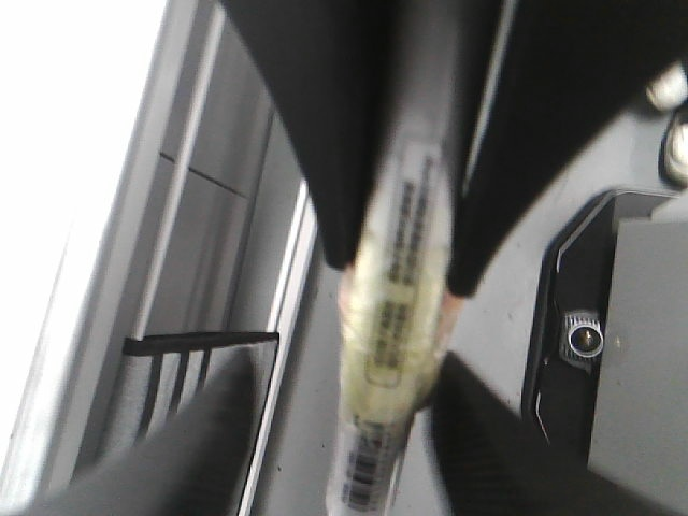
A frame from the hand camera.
What depth would a depth sensor at the camera report for pixel x=205, y=389?
The depth is 9 cm.
Quick one: depth of pixel x=611, y=145?
The depth is 102 cm.
Compute the depth of pixel x=57, y=57 in camera coordinates.
It's about 27 cm away.
Taking depth into account, what's the distance between pixel x=486, y=409 and pixel x=571, y=311?
87 cm or so.
Between pixel x=486, y=409 and pixel x=9, y=284, which is at greater depth?
Pixel x=9, y=284, it's more distant.
Estimate depth: pixel x=570, y=395.
It's about 85 cm away.
How far is pixel x=571, y=311 from me, looking through this camera?
The camera is 88 cm from pixel x=571, y=311.
Say how far pixel x=205, y=389 is from pixel x=57, y=57.
I'd say 25 cm.
